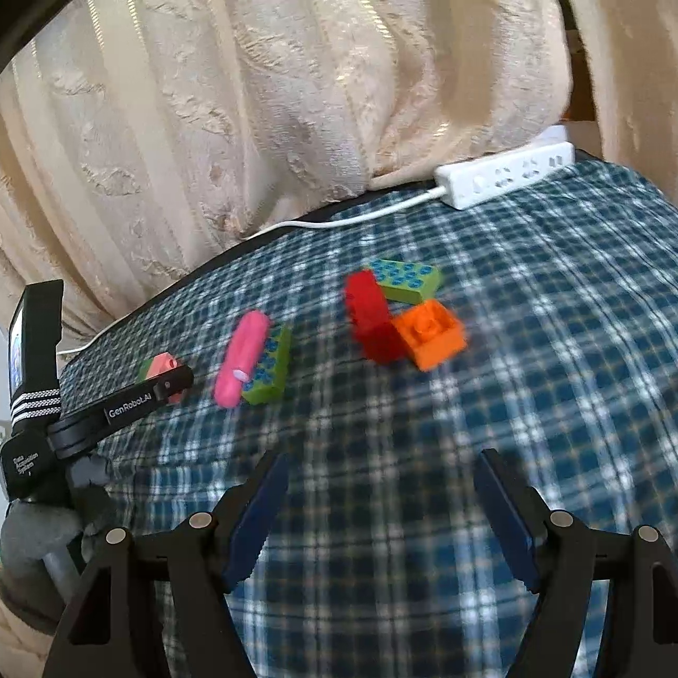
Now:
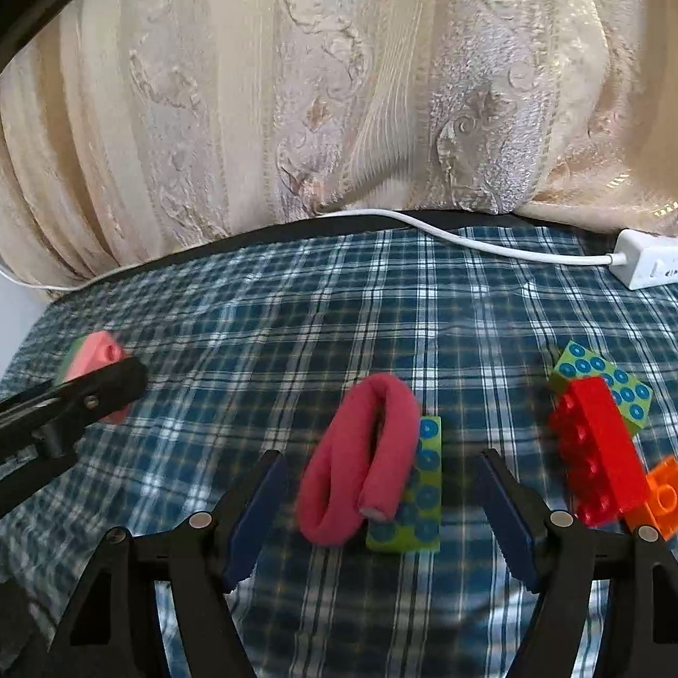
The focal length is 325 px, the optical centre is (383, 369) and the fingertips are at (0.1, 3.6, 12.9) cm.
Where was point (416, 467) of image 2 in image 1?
[266, 351]
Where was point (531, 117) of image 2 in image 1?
[333, 125]
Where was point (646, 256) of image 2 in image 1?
[456, 179]
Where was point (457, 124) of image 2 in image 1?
[294, 150]
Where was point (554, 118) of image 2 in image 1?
[356, 115]
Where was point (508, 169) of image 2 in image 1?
[339, 164]
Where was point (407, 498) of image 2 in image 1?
[259, 367]
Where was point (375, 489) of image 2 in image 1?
[239, 361]
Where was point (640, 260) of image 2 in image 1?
[452, 184]
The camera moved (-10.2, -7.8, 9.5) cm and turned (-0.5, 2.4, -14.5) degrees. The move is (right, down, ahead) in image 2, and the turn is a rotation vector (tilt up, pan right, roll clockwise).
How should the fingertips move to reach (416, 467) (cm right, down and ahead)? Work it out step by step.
Match in image 1: (266, 351)
Lens distortion: small
Corrected for the turn = (266, 351) rotated by (0.5, -2.4, 14.5) degrees = (259, 317)
Disparity in x = 259 - 416 = -157 px
Pixels from centre = 259 - 383 = -124 px
Depth = (focal length × move right - pixels from centre × move ahead) / disparity = (325 × (-10.2) - (-124) × 9.5) / (-157) = (-3315 - (-1178)) / (-157) = -2137 / (-157) = 13.6 cm
Right of the camera ≈ 1.4 cm
Down from the camera ≈ 4.3 cm
From the fingertips = (right, down, depth) - fingertips = (1.4, 4.3, 13.6) - (0.1, 3.6, 12.9) = (1.3, 0.7, 0.7) cm
Between the fingers? yes
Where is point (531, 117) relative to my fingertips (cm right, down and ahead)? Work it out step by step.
Match in image 1: (333, 125)
Lens distortion: too large to triangulate
Estimated depth ≈ 16.3 cm
Right of the camera ≈ 10.7 cm
Down from the camera ≈ -18.2 cm
From the fingertips = (right, down, depth) - fingertips = (10.7, -18.2, 16.3) - (0.1, 3.6, 12.9) = (10.6, -21.8, 3.4) cm
Between the fingers? no
